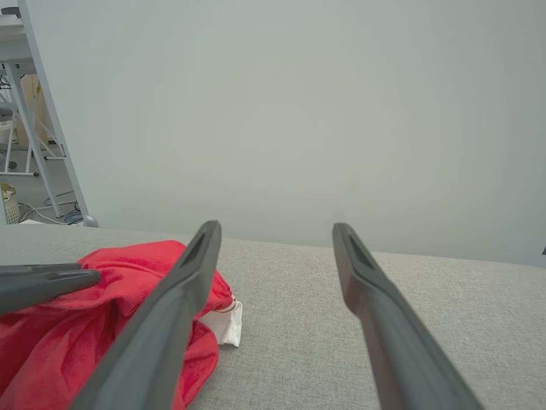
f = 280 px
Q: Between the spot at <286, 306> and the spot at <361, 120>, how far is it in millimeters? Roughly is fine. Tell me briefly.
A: 381 mm
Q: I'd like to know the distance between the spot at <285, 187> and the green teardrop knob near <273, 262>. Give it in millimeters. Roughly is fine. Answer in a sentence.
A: I don't see the green teardrop knob anywhere in the frame.
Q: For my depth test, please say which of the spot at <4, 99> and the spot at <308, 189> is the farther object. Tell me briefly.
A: It would be the spot at <4, 99>.
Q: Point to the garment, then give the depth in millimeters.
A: <86, 335>, 183 mm
